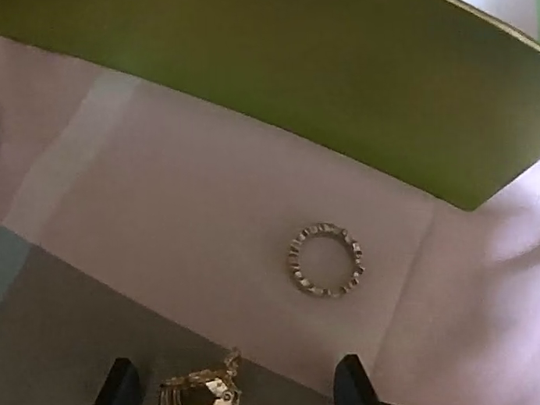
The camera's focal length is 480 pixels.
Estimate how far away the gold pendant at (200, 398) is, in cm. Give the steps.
True span ≈ 2.1 cm
Endpoints: (157, 404), (241, 393)
Apparent span = √((241 − 157)² + (404 − 393)²) = 85 px
Depth = focal length × true span / apparent span = 480 × 2.1 / 85 = 11.9 cm
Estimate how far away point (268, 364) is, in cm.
12.7
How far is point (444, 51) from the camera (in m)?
0.092
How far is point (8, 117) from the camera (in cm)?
14.4
